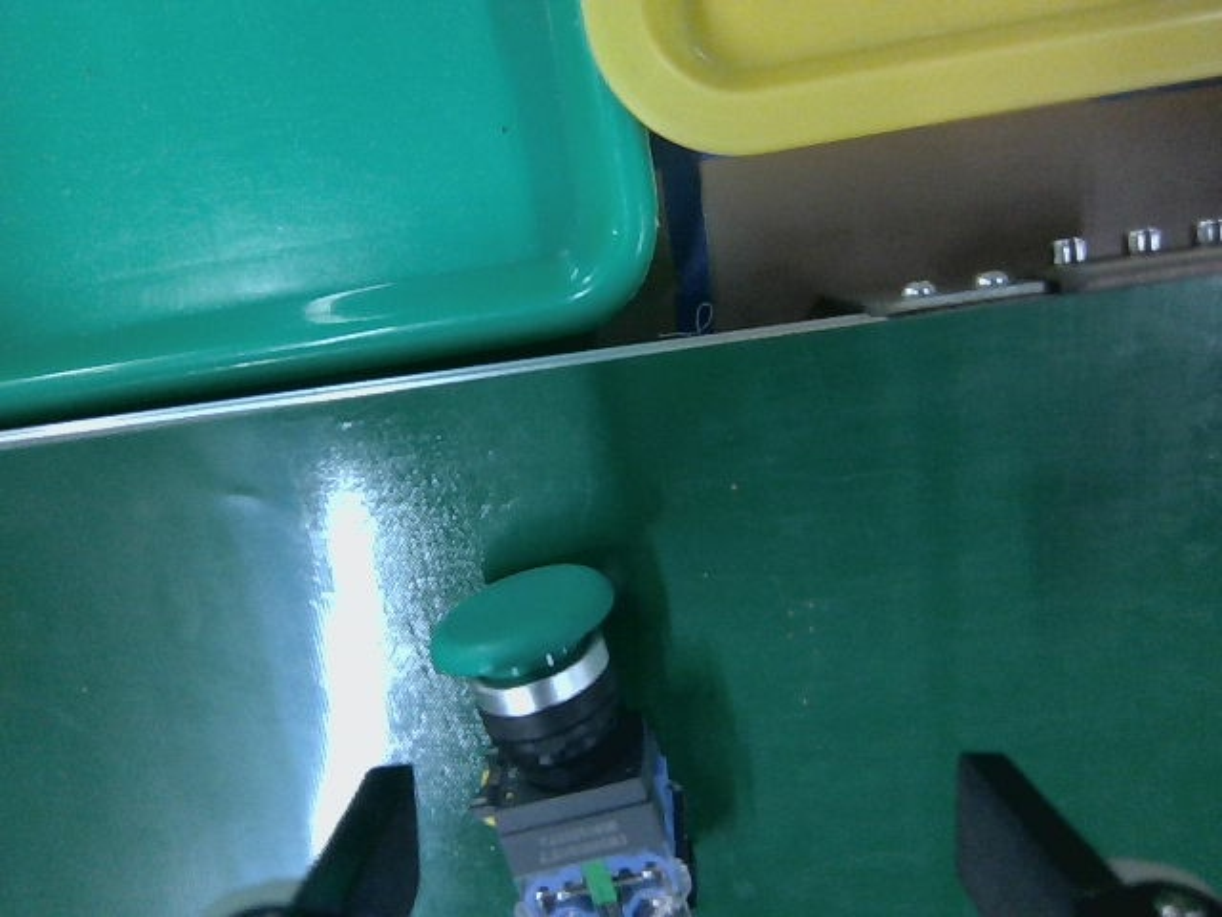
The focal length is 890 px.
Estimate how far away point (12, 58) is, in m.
0.24
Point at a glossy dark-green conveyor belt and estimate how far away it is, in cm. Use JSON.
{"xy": [898, 545], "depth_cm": 18.8}
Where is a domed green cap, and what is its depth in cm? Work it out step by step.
Position in the image: (516, 631)
Edge pixels: (434, 664), (611, 588)
Span in pixels = sqrt((611 - 434)^2 + (664 - 588)^2) = 193 px
Physical span ≈ 4.0 cm
Depth = focal length * physical span / span in pixels = 890 * 4.0 / 193 = 18.4 cm
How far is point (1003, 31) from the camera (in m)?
0.22
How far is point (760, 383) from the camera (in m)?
0.18
